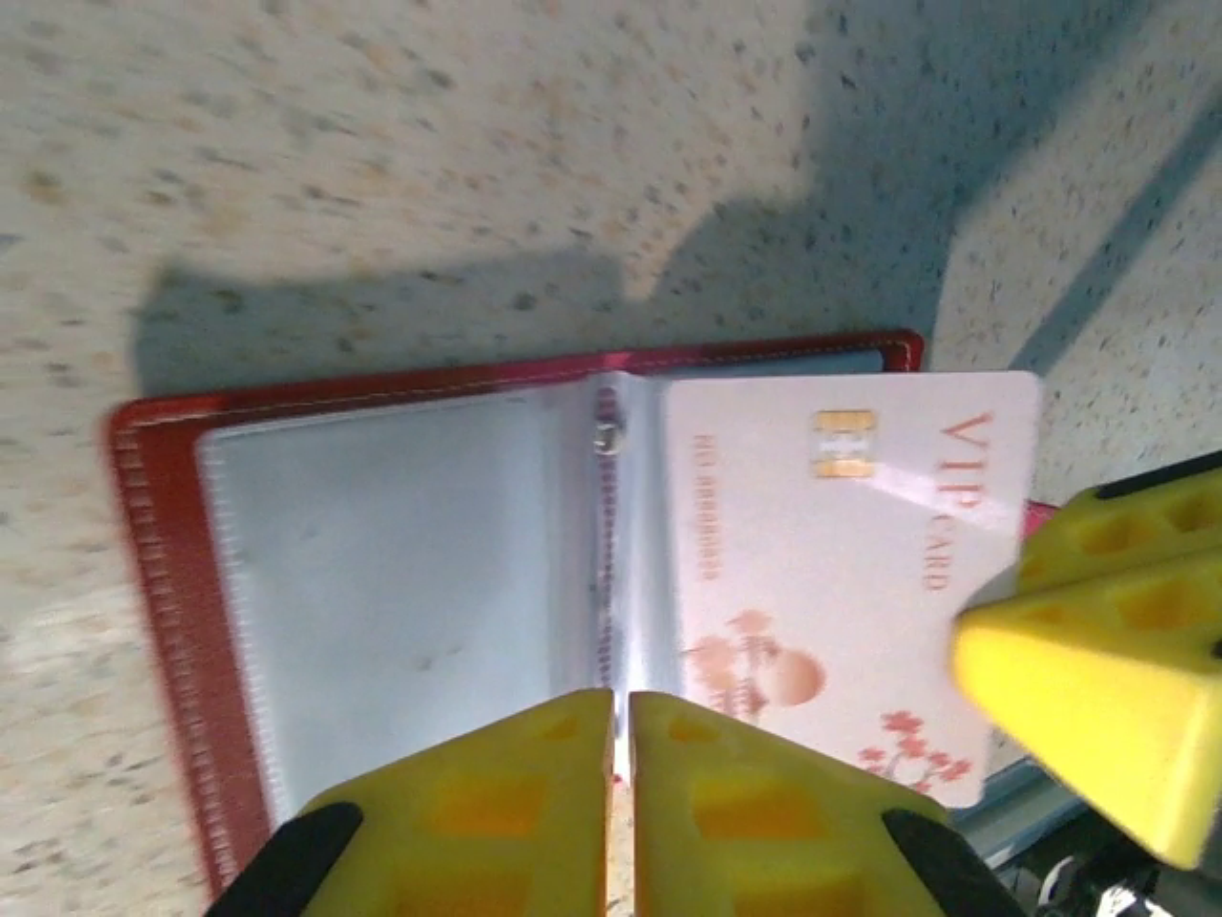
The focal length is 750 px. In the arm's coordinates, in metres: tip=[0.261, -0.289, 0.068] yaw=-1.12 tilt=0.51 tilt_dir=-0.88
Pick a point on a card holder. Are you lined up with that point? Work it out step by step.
Card holder: at (380, 554)
Where the gripper would land: (492, 566)
Offset right in the image: about -0.019 m
Offset up in the image: about 0.007 m
Image right, in the arm's axes = (cos(yaw), sin(yaw)) = (cos(-1.12), sin(-1.12)) = (0.436, -0.900)
Image up, in the arm's axes = (-sin(yaw), cos(yaw)) = (0.900, 0.436)
Move = offset right * image right + offset up * image up = -0.019 * (0.436, -0.900) + 0.007 * (0.900, 0.436) = (-0.002, 0.020) m
New position = tip + move = (0.261, -0.289) + (-0.002, 0.020) = (0.259, -0.269) m
Length of the move = sqrt((-0.002)^2 + 0.020^2) = 0.02010 m
Lined up (within 0.02 m)? 0.02010 >= 0.02, so no
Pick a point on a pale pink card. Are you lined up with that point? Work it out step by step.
Pale pink card: at (821, 574)
Where the gripper would land: (492, 566)
Offset right in the image: about 0.046 m
Offset up in the image: about 0.003 m
Image right, in the arm's axes = (cos(yaw), sin(yaw)) = (cos(-1.12), sin(-1.12)) = (0.436, -0.900)
Image up, in the arm's axes = (-sin(yaw), cos(yaw)) = (0.900, 0.436)
Move = offset right * image right + offset up * image up = 0.046 * (0.436, -0.900) + 0.003 * (0.900, 0.436) = (0.023, -0.040) m
New position = tip + move = (0.261, -0.289) + (0.023, -0.040) = (0.284, -0.329) m
Length of the move = sqrt(0.023^2 + (-0.040)^2) = 0.046 m
Lined up (within 0.02 m)? 0.046 >= 0.02, so no
